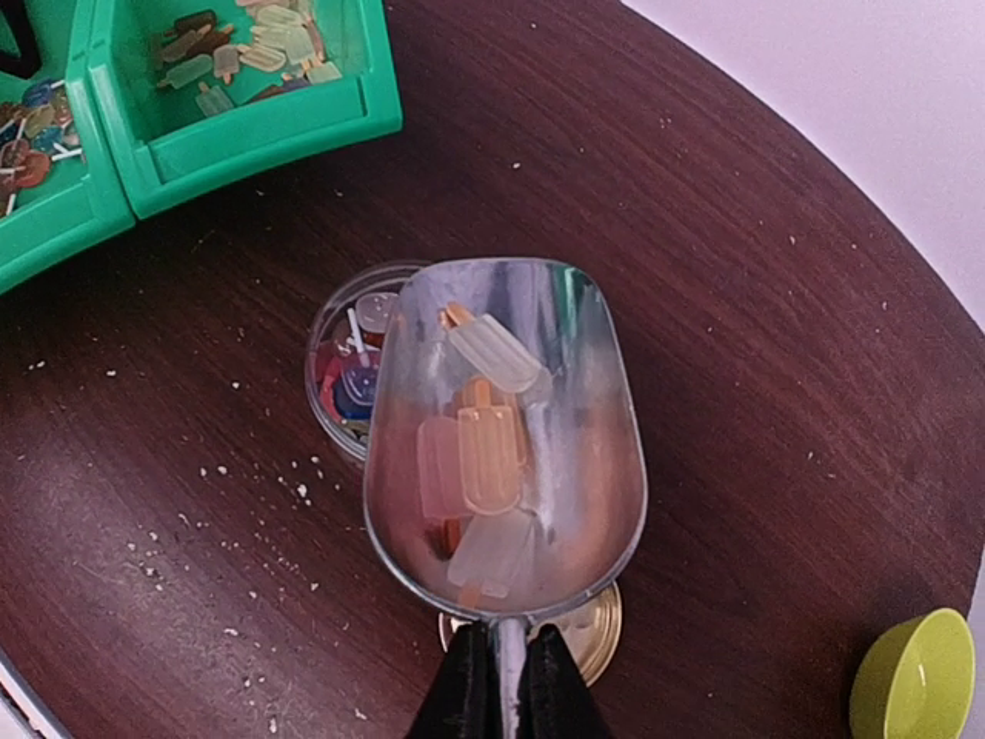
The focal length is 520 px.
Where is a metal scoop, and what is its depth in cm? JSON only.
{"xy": [494, 581], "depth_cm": 9.0}
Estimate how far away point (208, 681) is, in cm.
18.1
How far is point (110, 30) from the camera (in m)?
0.140
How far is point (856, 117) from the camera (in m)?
0.399
